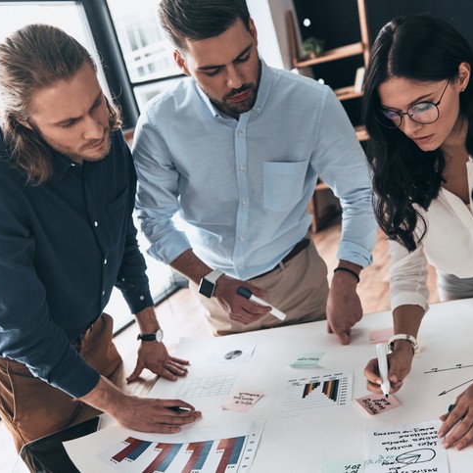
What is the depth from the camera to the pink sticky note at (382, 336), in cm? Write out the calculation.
Edges: (369, 337), (392, 334)
True size parallel to the image plane ≈ 6.3 cm
Size in the image = √((392 − 369)² + (337 − 334)²) = 23 px
Focal length ≈ 580 px
Distance = focal length × true size / size in the image = 580 × 6.3 / 23 = 158.9 cm
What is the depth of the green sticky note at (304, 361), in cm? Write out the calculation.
Edges: (290, 364), (320, 363)
True size parallel to the image plane ≈ 7.9 cm
Size in the image = √((320 − 290)² + (364 − 363)²) = 30 px
Distance = focal length × true size / size in the image = 580 × 7.9 / 30 = 152.7 cm
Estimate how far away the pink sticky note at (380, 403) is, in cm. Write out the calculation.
Edges: (361, 408), (395, 396)
True size parallel to the image plane ≈ 7.8 cm
Size in the image = √((395 − 361)² + (408 − 396)²) = 36 px
Distance = focal length × true size / size in the image = 580 × 7.8 / 36 = 125.7 cm
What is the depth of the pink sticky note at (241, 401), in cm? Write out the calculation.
Edges: (223, 409), (264, 394)
True size parallel to the image plane ≈ 10.3 cm
Size in the image = √((264 − 223)² + (409 − 394)²) = 44 px
Distance = focal length × true size / size in the image = 580 × 10.3 / 44 = 135.8 cm
